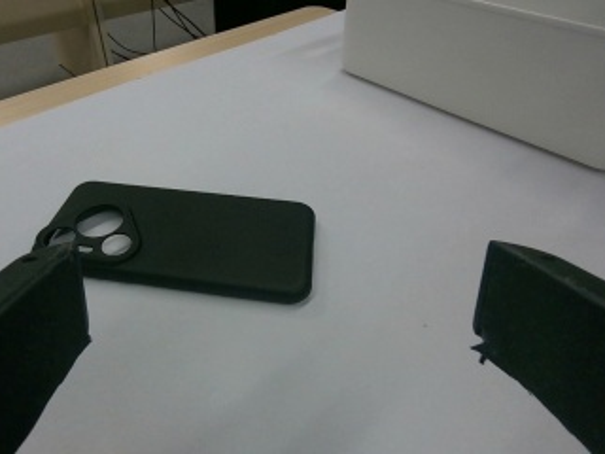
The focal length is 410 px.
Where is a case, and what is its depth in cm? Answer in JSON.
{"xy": [207, 243], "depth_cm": 24.3}
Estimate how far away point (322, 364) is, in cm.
19.8
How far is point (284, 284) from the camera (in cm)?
22.4
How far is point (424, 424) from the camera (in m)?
0.18
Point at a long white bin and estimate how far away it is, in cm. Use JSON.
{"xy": [500, 76], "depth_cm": 32.7}
